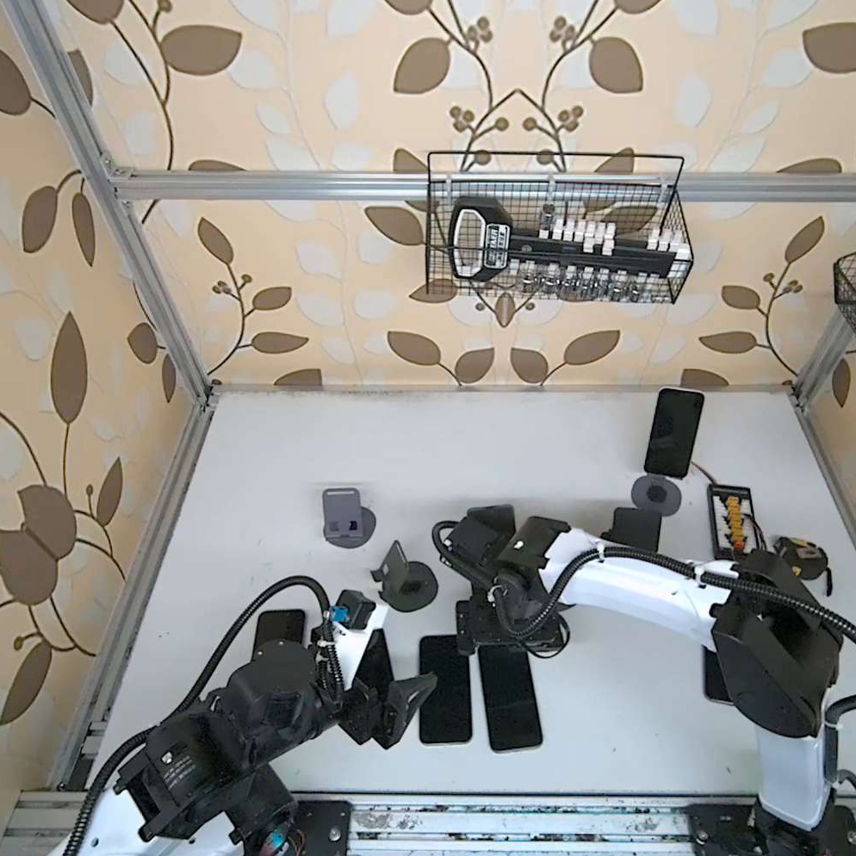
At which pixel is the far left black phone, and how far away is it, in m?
(269, 623), 0.934 m
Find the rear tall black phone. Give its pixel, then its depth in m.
(669, 450), 0.996 m
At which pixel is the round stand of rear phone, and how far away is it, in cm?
(659, 493), 107.4 cm
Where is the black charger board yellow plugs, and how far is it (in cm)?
(735, 528), 100.9 cm
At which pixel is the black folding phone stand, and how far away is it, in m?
(631, 526), 0.915 m
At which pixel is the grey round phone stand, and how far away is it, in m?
(346, 523), 0.990 m
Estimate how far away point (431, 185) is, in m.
0.913
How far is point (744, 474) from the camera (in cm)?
109.5
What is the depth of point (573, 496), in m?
1.067
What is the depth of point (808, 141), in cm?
90.4
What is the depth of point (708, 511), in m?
1.048
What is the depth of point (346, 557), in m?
0.989
